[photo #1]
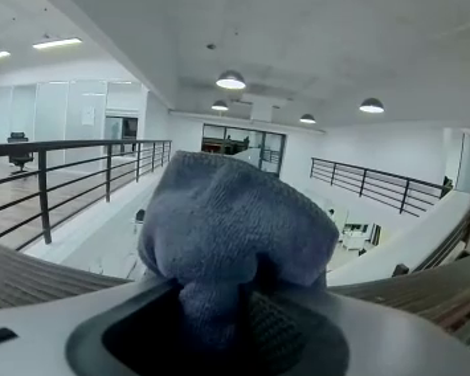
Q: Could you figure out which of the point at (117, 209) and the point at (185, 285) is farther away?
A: the point at (117, 209)
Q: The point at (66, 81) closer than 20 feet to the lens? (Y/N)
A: Y
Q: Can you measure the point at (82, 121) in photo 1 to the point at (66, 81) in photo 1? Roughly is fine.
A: approx. 4 feet
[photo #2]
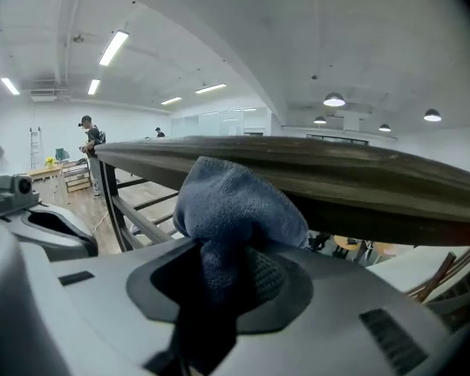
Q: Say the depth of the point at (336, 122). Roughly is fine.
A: approx. 15 feet
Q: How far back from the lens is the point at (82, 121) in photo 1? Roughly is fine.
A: approx. 13 feet
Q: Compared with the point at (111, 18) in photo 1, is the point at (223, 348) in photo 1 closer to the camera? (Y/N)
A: Y
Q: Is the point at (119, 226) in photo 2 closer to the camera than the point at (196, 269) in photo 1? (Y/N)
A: N
